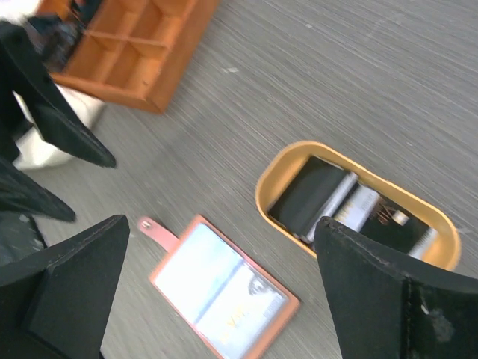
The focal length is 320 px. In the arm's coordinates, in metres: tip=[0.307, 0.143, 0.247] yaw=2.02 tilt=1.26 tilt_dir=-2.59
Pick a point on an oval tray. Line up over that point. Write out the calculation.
Oval tray: pixel (441, 256)
Going straight down, the gripper lands at: (288, 273)
Offset right in the image ≈ 0.146 m
Offset up in the image ≈ 0.007 m
Image right, in the arm's axes = (cos(yaw), sin(yaw)) = (cos(2.02), sin(2.02)) = (-0.434, 0.901)
Image up, in the arm's axes = (-sin(yaw), cos(yaw)) = (-0.901, -0.434)
Move = offset right * image right + offset up * image up = 0.146 * (-0.434, 0.901) + 0.007 * (-0.901, -0.434) = (-0.070, 0.129) m
New position = tip + move = (0.307, 0.143) + (-0.070, 0.129) = (0.237, 0.272) m
Distance to move = sqrt((-0.070)^2 + 0.129^2) = 0.147 m
Lined up before the move (within 0.02 m)? 0.147 >= 0.02, so no
